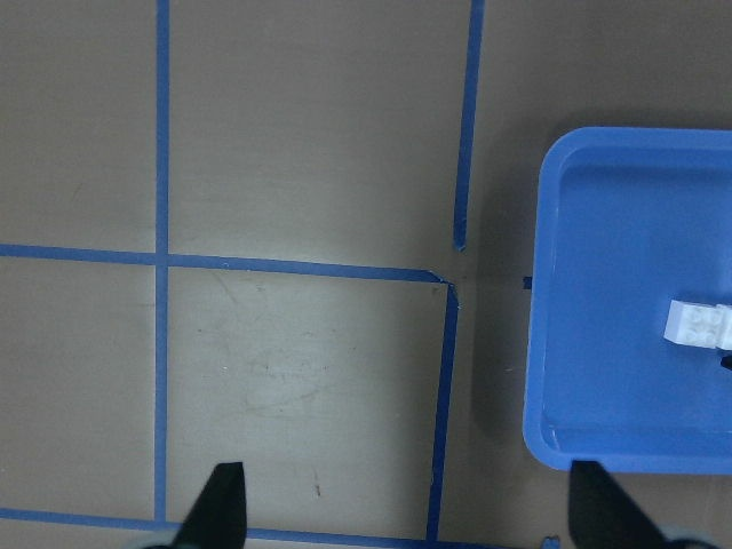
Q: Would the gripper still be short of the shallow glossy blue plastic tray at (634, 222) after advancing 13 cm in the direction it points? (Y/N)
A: Y
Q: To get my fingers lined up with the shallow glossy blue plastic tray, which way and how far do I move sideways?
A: 20.0 cm right
